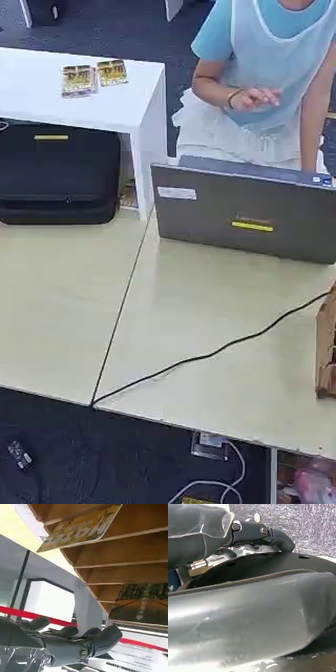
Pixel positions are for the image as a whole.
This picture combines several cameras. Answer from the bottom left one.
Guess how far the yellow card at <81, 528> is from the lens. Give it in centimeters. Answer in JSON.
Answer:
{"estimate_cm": 12.3}
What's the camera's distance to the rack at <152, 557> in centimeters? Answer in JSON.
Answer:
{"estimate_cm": 14.6}
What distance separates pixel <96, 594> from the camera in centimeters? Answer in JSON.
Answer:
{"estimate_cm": 22.0}
